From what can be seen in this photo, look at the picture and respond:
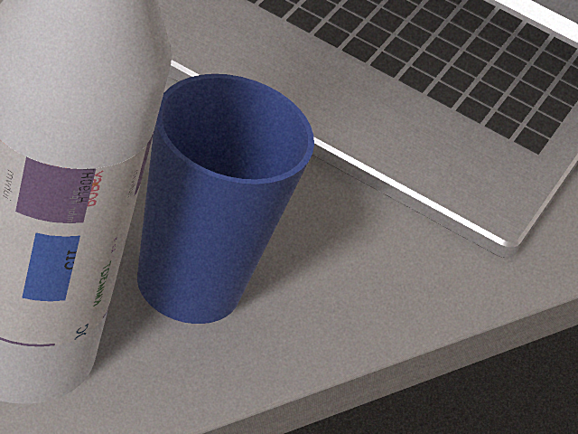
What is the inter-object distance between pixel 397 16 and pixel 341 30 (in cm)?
4.3

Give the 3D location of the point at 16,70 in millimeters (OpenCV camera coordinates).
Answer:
(-108, -58, 759)

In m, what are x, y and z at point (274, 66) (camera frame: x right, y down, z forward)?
(-0.008, -0.086, 1.088)

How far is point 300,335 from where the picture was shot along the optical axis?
37.67 inches

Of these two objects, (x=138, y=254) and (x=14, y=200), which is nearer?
(x=14, y=200)

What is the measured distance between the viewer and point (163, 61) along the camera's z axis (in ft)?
2.55

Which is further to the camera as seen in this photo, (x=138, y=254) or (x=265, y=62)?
(x=265, y=62)

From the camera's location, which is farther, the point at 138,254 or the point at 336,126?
the point at 336,126

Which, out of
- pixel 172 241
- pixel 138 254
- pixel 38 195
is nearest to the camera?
pixel 38 195

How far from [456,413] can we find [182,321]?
1241 mm

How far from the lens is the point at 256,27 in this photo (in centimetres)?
111.0

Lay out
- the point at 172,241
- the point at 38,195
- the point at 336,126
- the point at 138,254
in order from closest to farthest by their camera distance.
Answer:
the point at 38,195, the point at 172,241, the point at 138,254, the point at 336,126

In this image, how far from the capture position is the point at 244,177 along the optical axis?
94.7cm

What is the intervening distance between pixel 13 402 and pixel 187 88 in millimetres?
169

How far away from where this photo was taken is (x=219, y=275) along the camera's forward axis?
0.92 meters

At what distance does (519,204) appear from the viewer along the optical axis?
41.44 inches

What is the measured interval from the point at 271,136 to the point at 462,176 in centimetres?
16.8

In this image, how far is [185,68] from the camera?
1068mm

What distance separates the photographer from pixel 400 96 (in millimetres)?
1096

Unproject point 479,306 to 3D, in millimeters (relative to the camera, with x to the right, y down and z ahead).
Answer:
(100, 47, 1004)

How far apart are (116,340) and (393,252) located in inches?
6.77

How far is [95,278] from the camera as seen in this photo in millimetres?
840

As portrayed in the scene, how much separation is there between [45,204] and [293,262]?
22.6cm
